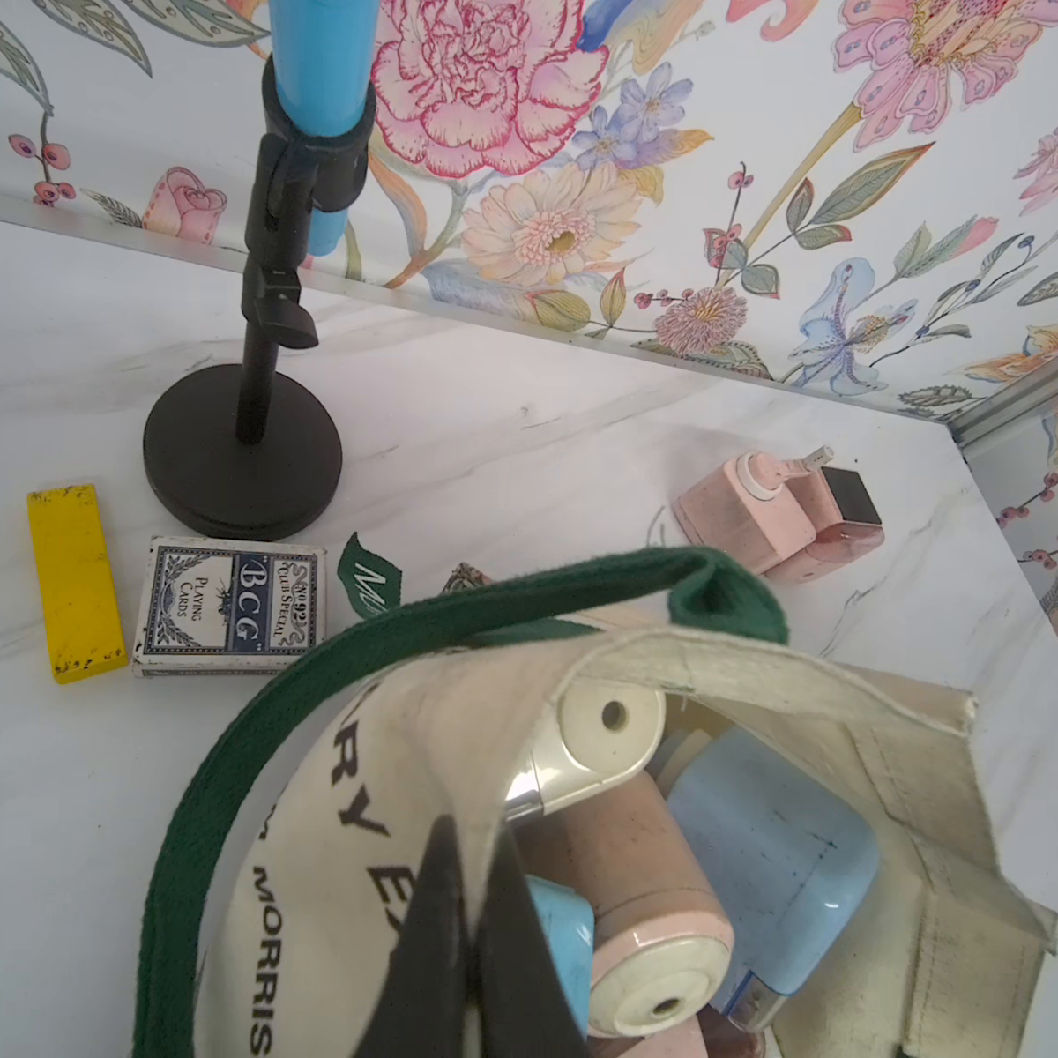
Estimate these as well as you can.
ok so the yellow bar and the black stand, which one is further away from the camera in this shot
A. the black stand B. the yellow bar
A
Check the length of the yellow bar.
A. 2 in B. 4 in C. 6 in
B
